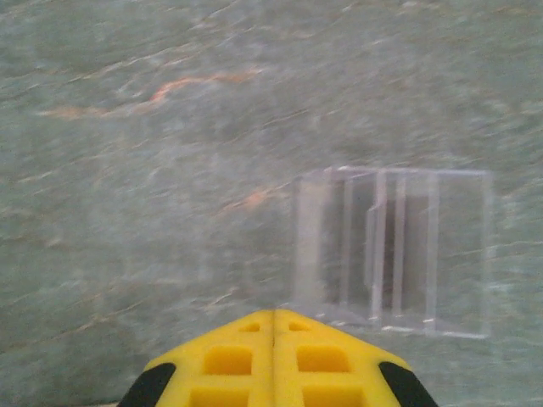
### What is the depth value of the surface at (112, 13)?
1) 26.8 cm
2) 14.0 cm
1) 26.8 cm

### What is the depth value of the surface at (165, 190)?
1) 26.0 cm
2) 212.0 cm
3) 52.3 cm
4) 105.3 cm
1) 26.0 cm

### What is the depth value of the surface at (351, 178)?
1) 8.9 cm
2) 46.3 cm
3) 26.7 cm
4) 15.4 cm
3) 26.7 cm

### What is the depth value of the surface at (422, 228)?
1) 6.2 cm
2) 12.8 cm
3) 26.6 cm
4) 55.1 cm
3) 26.6 cm

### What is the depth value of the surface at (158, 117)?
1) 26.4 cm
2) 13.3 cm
1) 26.4 cm

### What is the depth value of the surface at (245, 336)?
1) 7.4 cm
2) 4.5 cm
1) 7.4 cm

